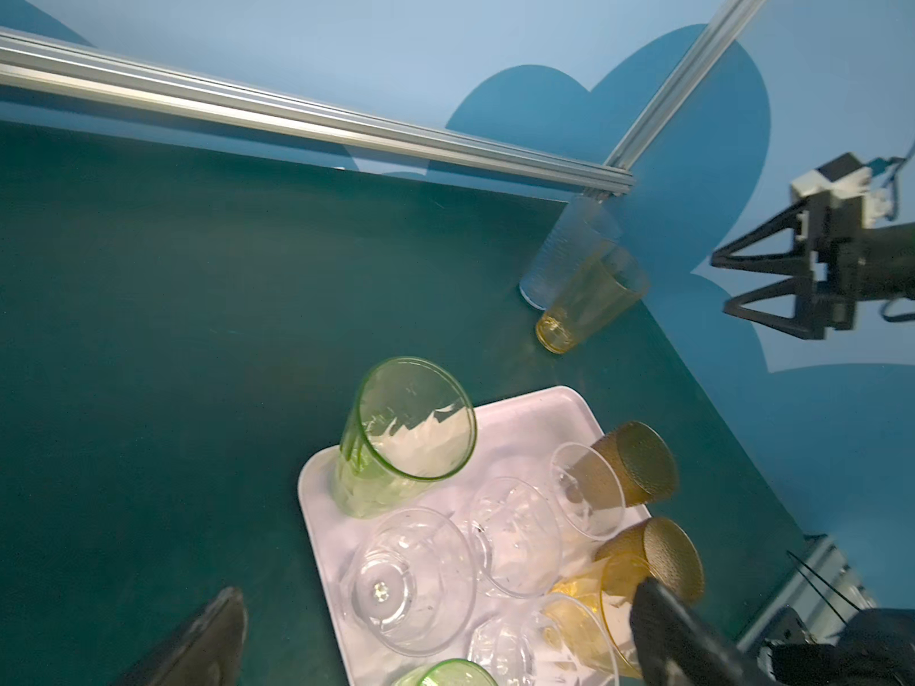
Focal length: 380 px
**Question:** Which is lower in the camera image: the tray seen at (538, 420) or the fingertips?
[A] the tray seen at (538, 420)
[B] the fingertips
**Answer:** [B] the fingertips

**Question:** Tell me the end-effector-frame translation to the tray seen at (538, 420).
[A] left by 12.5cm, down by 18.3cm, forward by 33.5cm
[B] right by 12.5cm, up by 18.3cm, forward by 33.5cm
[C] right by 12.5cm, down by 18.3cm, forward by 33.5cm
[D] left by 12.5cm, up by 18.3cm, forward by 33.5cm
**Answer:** [C] right by 12.5cm, down by 18.3cm, forward by 33.5cm

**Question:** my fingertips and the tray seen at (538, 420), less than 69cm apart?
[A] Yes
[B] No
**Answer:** [A] Yes

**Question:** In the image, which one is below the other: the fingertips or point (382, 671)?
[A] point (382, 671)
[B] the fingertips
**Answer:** [A] point (382, 671)

